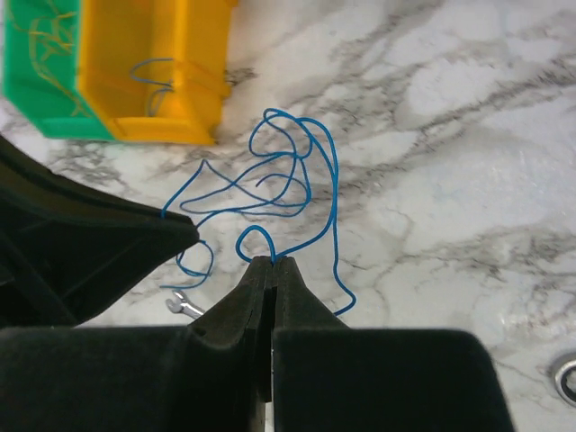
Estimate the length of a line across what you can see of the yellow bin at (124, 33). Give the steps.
Real size ≈ 13.3 cm
Edges: (78, 65), (224, 72)
Size in the image = √((224 − 78)² + (72 − 65)²) = 146 px
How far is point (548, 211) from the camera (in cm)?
25.4
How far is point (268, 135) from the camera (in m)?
0.340
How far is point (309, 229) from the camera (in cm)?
32.6
